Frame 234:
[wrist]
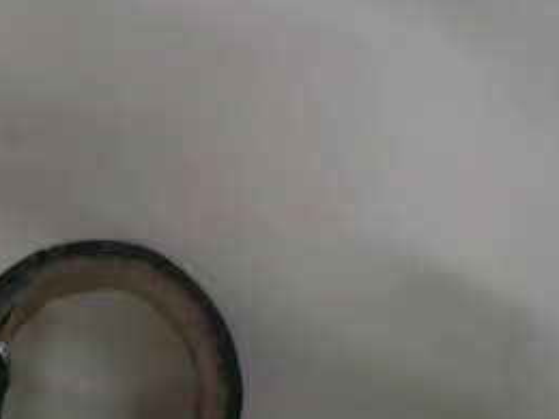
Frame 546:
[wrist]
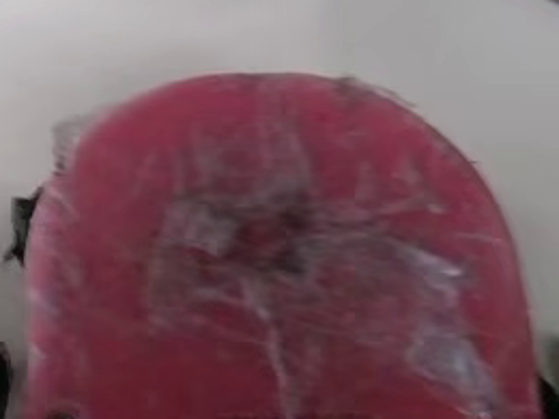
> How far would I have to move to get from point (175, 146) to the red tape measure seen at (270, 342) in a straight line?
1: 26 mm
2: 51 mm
1
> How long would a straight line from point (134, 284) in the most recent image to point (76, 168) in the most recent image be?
16 mm
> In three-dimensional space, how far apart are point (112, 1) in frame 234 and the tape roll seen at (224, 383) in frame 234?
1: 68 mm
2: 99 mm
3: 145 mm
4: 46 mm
1
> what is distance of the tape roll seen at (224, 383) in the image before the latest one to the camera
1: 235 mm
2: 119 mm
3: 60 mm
2
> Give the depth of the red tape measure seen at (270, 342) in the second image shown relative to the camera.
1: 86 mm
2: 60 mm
1
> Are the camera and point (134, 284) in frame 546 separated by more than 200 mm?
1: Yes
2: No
2
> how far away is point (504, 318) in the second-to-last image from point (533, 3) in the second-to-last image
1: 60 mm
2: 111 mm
1
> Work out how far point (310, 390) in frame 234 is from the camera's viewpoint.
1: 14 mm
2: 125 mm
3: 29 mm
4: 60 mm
2
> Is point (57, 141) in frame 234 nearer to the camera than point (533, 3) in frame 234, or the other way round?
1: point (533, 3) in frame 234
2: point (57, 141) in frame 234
2
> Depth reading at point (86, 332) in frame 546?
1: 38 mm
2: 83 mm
2
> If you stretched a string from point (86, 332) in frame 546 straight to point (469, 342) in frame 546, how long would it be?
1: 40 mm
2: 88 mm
1
